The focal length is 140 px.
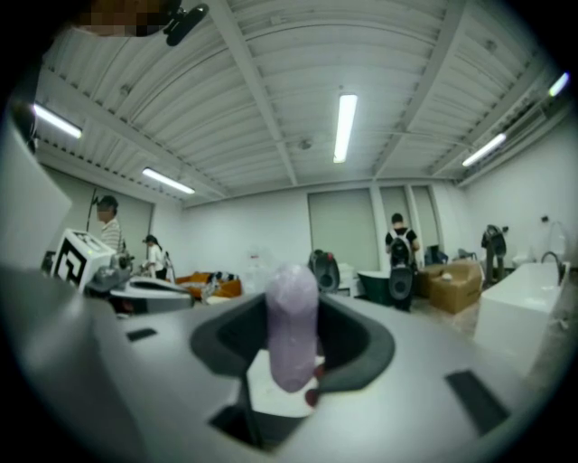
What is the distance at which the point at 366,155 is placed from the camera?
7.741 feet

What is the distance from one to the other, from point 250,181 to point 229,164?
0.81 metres

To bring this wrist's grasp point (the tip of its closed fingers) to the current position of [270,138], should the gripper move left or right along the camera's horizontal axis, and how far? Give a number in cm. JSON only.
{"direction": "left", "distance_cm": 35.3}

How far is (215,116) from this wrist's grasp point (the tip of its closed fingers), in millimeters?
2196

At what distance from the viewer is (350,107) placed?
1.05 meters

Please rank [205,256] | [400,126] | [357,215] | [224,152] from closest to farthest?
[400,126]
[224,152]
[357,215]
[205,256]

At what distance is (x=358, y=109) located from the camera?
53.95 inches

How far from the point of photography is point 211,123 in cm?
142.7

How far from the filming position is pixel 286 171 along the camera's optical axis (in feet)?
9.50

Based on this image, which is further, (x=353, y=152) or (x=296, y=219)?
(x=296, y=219)

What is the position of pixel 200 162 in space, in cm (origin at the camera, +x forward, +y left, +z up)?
(218.3, 181.8, 127.0)

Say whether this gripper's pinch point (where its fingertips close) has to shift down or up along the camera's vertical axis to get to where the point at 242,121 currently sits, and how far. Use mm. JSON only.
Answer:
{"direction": "up", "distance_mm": 1502}

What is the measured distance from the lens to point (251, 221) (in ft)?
11.20

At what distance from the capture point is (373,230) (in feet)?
9.73

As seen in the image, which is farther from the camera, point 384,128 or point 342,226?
point 342,226

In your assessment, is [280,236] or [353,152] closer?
[353,152]

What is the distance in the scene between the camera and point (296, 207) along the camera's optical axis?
328.1 cm

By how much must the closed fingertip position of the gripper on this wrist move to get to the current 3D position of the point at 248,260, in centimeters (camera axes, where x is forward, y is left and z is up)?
(281.2, 99.6, -70.4)

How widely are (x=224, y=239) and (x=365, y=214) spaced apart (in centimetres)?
372.7

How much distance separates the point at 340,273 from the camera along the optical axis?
2.35 m

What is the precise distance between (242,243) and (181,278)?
2121 mm

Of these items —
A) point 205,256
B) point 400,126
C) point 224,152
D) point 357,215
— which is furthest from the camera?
point 205,256

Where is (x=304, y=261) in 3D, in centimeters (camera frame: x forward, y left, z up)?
(303.7, -26.8, -79.1)

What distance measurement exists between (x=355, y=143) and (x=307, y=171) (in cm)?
119.8

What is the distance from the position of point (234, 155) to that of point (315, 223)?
229.7cm

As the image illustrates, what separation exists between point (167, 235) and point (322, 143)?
15.735 ft

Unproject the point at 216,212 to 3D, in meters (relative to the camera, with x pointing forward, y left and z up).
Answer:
(3.653, 2.265, 0.425)
